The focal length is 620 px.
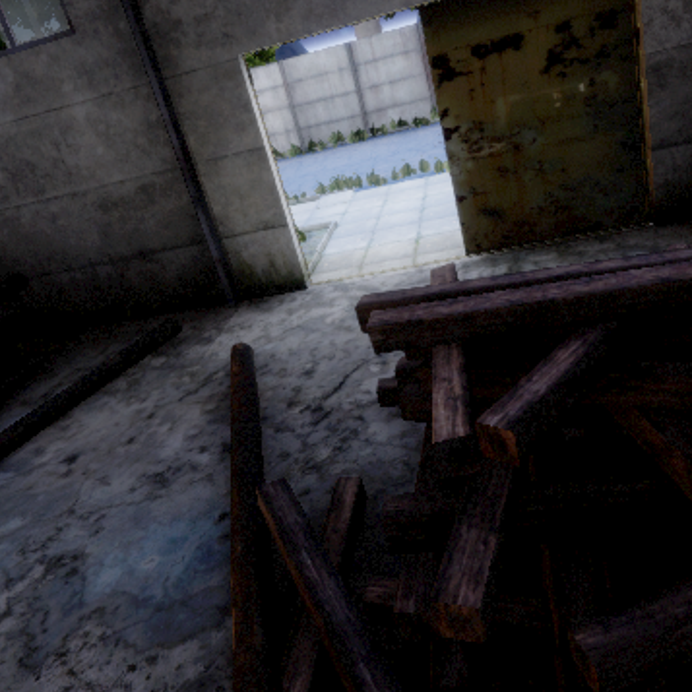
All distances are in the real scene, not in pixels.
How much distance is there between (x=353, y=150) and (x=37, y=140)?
48.1 feet

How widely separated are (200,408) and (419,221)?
6.90 metres

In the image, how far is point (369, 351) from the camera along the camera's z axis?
8.07 meters

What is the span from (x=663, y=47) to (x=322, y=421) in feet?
22.2

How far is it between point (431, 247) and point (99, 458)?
668cm

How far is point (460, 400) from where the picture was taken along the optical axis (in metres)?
3.68

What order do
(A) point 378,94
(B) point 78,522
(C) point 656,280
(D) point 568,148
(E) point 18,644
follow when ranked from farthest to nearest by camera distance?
(A) point 378,94 → (D) point 568,148 → (B) point 78,522 → (E) point 18,644 → (C) point 656,280

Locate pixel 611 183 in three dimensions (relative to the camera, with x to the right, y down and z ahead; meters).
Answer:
(4.04, -2.51, 9.24)

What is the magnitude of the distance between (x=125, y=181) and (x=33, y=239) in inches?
87.9

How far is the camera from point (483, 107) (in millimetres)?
8986

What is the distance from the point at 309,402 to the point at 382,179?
10.8m

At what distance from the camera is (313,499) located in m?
5.81

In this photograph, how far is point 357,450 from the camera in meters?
6.28

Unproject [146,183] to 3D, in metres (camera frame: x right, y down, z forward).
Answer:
(-3.34, -2.76, 10.18)

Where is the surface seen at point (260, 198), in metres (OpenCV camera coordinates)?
(-1.40, -2.45, 10.00)

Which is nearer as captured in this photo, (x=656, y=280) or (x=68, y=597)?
(x=656, y=280)

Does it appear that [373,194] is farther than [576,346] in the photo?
Yes

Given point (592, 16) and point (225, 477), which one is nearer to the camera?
point (225, 477)

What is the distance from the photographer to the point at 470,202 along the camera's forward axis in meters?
9.72

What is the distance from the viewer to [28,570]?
235 inches

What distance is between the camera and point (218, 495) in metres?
6.23

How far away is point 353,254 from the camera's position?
12.0 metres

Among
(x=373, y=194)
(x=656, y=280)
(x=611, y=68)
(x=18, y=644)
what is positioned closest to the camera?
(x=656, y=280)
